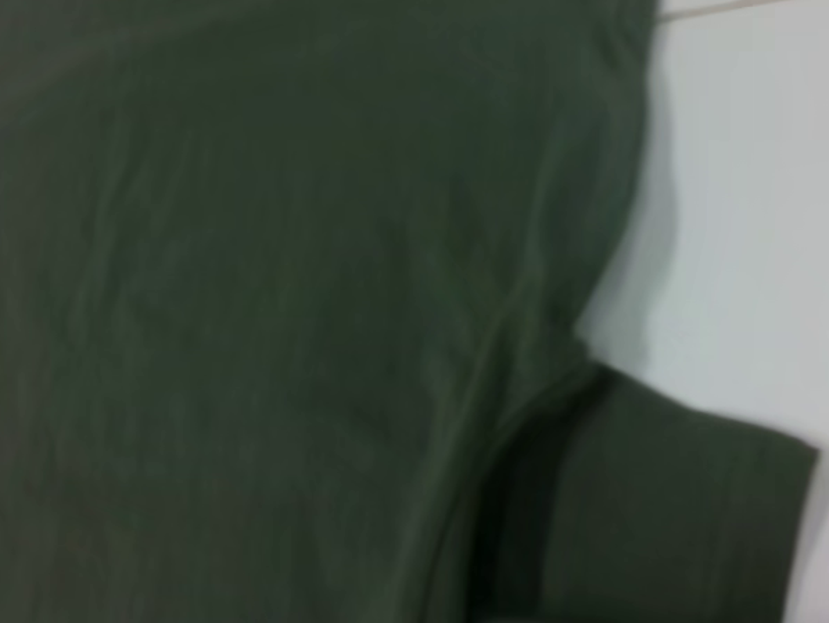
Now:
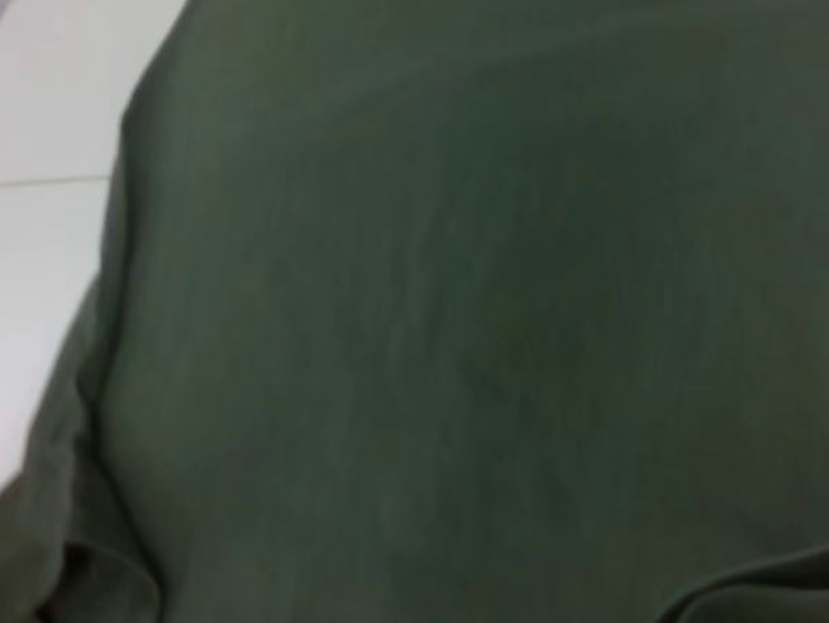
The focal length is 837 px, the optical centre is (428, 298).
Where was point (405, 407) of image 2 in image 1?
[84, 348]
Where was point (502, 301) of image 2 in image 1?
[174, 242]
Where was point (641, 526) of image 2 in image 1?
[270, 421]
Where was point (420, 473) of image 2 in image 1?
[94, 406]
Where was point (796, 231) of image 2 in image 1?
[406, 156]
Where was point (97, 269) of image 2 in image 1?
out of view
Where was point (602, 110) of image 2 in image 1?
[267, 63]
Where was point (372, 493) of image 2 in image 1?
[50, 430]
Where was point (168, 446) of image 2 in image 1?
out of view
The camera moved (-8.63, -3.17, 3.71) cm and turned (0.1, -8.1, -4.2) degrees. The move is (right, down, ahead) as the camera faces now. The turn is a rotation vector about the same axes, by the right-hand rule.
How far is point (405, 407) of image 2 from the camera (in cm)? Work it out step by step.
In image 1: (84, 348)
Lens distortion: small
Without the rotation = (84, 348) rotated by (-0.1, 8.1, 4.2) degrees = (213, 327)
Parallax in x = 213 − 405 = -192 px
Pixels from centre = 213 − 428 = -215 px
Depth = (focal length × move right − pixels from centre × move ahead) ÷ parallax = (837 × (-8.63) − (-215) × 3.71) ÷ (-192) = (-7223.31 − (-797.65)) ÷ (-192) = -6425.66 ÷ (-192) = 33.5 cm
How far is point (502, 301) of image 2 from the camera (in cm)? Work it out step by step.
In image 1: (174, 242)
Lens distortion: small
Without the rotation = (174, 242) rotated by (-0.1, 8.1, 4.2) degrees = (303, 232)
Parallax in x = 303 − 502 = -199 px
Pixels from centre = 303 − 428 = -125 px
Depth = (focal length × move right − pixels from centre × move ahead) ÷ parallax = (837 × (-8.63) − (-125) × 3.71) ÷ (-199) = (-7223.31 − (-463.75)) ÷ (-199) = -6759.56 ÷ (-199) = 34.0 cm
